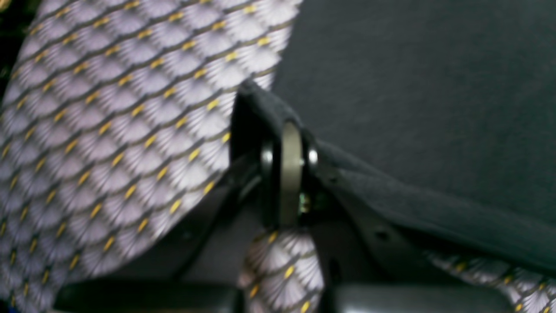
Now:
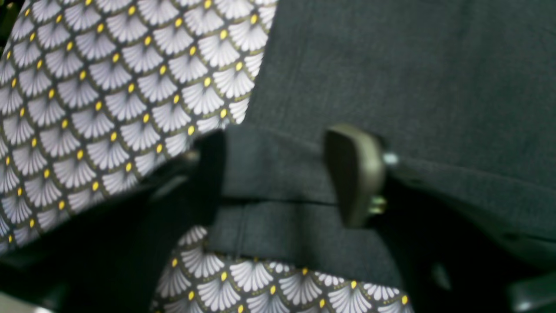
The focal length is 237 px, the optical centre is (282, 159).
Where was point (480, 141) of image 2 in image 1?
[524, 71]
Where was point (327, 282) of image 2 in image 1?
hidden
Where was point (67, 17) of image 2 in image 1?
out of view
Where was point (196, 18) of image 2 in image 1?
out of view
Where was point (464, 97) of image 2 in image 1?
[506, 26]
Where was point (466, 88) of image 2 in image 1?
[508, 17]
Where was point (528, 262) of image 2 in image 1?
on the gripper
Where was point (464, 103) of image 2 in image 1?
[506, 32]
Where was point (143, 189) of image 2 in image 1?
on the gripper
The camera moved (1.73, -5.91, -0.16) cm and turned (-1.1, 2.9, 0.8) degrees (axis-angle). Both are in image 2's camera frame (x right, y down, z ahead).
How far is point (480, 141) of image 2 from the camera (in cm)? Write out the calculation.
Match in image 1: (524, 71)
Lens distortion: too large to triangulate
Estimated depth ≈ 18.6 cm
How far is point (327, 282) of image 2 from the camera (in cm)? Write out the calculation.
Match in image 1: hidden, so can't triangulate
Estimated depth ≈ 17.8 cm
